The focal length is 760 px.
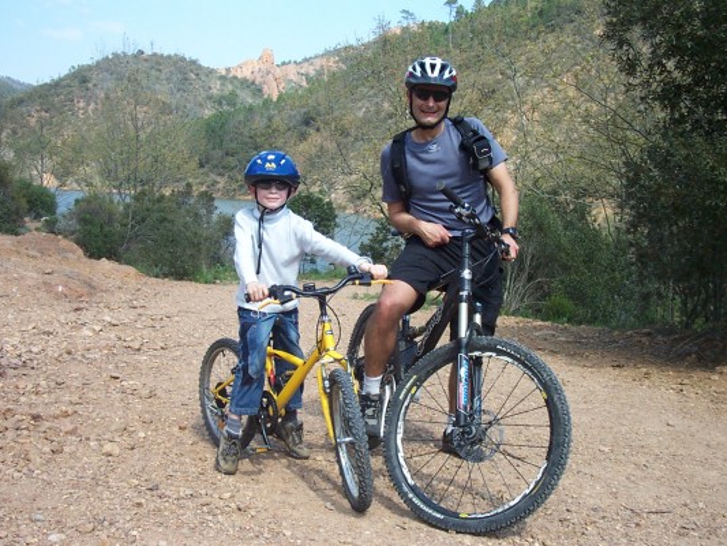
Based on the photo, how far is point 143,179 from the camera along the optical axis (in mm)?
34366

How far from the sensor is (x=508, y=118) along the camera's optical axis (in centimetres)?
2025

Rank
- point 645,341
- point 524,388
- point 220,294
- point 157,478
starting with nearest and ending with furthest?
point 157,478 < point 524,388 < point 645,341 < point 220,294

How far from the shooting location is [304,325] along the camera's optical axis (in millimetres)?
9609

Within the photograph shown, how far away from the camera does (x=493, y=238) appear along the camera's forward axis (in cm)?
373

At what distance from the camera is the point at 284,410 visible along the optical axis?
4382 mm

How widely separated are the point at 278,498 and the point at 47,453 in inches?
54.7

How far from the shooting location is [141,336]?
7838 mm

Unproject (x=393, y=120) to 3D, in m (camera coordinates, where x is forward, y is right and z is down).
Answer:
(20.53, 0.81, -4.09)

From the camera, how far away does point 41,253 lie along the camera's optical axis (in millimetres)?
14440

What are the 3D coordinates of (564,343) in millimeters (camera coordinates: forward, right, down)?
(9026, 2371, 830)

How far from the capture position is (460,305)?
3.63 meters

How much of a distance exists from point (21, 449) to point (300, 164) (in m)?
20.7

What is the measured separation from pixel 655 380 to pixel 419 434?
3257mm

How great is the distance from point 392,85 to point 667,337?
12.6 metres

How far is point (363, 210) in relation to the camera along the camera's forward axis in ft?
72.4

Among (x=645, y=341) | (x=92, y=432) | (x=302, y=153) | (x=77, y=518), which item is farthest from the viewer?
(x=302, y=153)

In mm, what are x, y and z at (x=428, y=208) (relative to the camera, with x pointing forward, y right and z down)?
(4032, 346, -342)

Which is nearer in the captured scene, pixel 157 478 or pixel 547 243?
pixel 157 478

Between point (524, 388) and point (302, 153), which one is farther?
point (302, 153)

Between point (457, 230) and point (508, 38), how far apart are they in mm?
17114

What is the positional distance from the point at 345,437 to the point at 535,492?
93 centimetres

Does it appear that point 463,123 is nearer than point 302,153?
Yes
